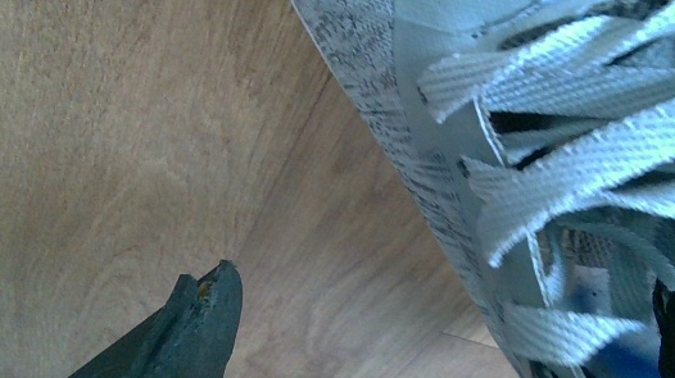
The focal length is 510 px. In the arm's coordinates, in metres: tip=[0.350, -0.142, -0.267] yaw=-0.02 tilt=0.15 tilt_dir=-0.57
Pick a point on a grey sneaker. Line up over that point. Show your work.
Grey sneaker: at (537, 24)
Going straight down, the gripper lands at: (429, 230)
Offset right in the image ≈ 0.009 m
Offset up in the image ≈ 0.052 m
Image right, in the arm's axes = (cos(yaw), sin(yaw)) = (cos(-0.02), sin(-0.02)) = (1.000, -0.020)
Image up, in the arm's axes = (-sin(yaw), cos(yaw)) = (0.020, 1.000)
Move = offset right × image right + offset up × image up = 0.009 × (1.000, -0.020) + 0.052 × (0.020, 1.000) = (0.010, 0.052) m
New position = tip + move = (0.350, -0.142) + (0.010, 0.052) = (0.360, -0.090) m
Distance to move = √(0.010² + 0.052²) = 0.053 m
Lined up before the move (within 0.02 m)? 0.053 ≥ 0.02, so no
